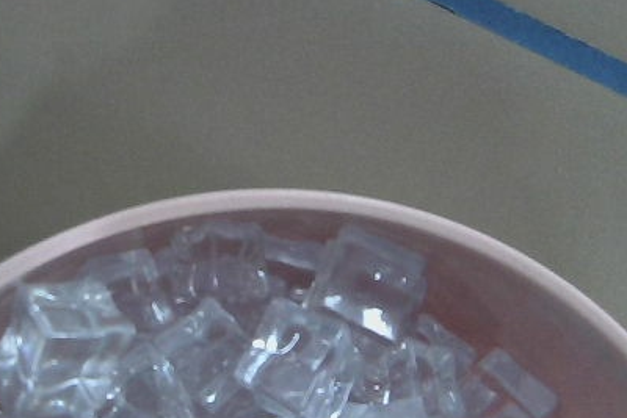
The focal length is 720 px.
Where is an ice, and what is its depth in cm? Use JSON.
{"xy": [372, 284], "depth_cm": 17.7}
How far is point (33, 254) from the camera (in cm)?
13.8
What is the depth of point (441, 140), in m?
0.240
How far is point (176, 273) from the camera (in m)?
0.183
